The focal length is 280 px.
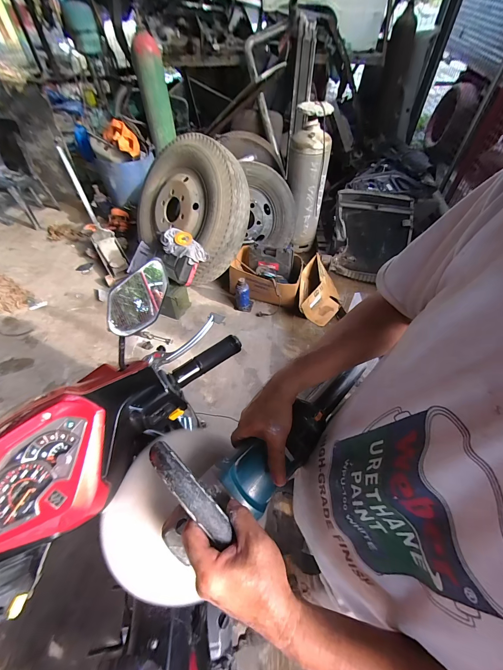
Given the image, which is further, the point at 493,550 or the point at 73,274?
the point at 73,274

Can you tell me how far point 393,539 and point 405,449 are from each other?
9.7 centimetres

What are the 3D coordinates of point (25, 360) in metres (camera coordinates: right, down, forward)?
(-1.344, 0.154, 1.660)

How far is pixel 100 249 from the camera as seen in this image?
2168mm

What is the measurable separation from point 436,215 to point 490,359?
2670 millimetres

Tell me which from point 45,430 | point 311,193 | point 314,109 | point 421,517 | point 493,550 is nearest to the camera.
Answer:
point 493,550

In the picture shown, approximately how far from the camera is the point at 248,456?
393 mm

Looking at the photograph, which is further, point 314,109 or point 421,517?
point 314,109

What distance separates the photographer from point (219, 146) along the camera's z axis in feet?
5.460

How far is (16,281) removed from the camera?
6.893ft

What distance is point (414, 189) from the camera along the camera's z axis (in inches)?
88.19

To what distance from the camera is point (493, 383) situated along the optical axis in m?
0.182

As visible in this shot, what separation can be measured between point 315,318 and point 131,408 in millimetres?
1579

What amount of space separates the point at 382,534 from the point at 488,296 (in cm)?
23.7

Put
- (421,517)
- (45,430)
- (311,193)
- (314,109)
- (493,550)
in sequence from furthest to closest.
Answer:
(311,193), (314,109), (45,430), (421,517), (493,550)

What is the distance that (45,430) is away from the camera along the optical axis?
0.378 meters

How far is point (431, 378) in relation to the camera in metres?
0.227

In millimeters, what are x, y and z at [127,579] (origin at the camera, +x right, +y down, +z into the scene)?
(-185, 365, 402)

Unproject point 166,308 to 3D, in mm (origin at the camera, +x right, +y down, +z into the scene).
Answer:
(-548, -166, 1819)

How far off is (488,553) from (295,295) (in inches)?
66.93

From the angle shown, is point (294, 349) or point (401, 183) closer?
point (294, 349)

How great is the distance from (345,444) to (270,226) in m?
1.899

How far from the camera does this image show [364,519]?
27.5 cm
